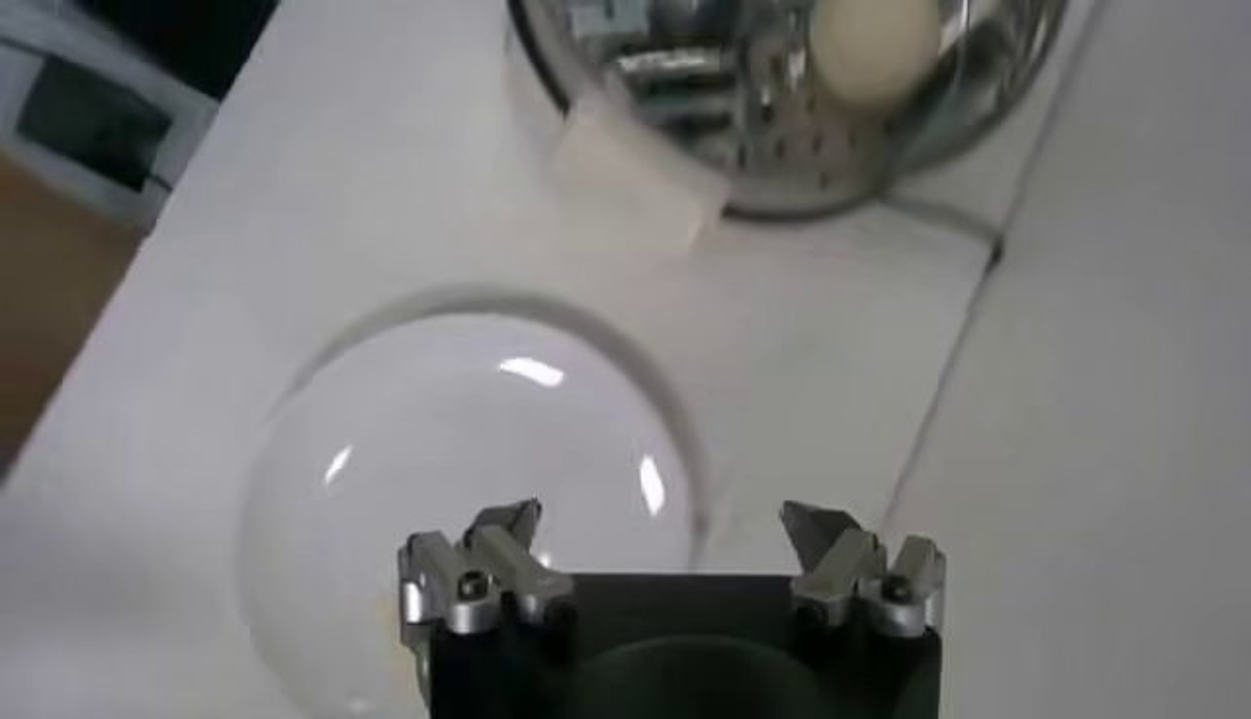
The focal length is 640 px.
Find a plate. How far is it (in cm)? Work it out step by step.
Location: (472, 413)
Opposite edges: (243, 608), (641, 392)
Apparent span = √((641 - 243)² + (608 - 392)²) = 453 px
Physical span ≈ 31.1 cm
Distance from the camera = focal length × physical span / apparent span = 640 × 31.1 / 453 = 43.9 cm
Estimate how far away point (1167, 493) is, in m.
0.523
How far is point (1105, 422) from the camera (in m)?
0.521
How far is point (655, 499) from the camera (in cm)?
48.8
